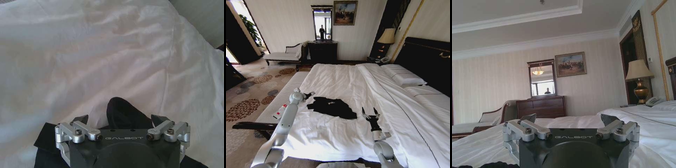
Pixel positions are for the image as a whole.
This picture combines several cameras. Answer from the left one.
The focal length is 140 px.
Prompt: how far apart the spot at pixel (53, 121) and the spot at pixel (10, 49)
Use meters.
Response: 0.145 m

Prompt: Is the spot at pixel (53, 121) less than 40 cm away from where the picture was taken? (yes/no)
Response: Yes

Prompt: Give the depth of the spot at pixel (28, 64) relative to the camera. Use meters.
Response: 0.250 m

